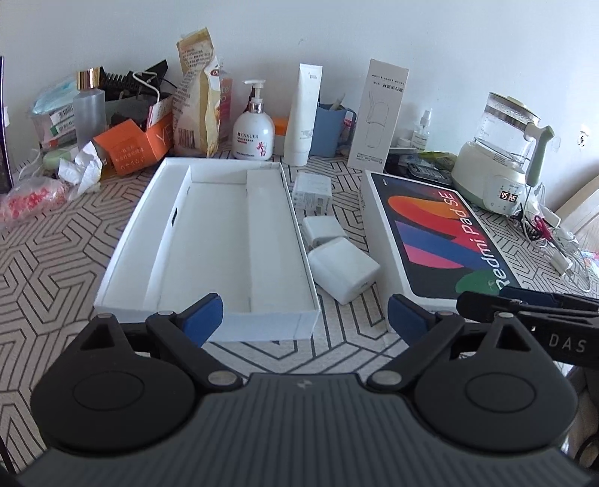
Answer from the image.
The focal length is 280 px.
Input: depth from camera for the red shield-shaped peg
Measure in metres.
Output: I can't spot any red shield-shaped peg.
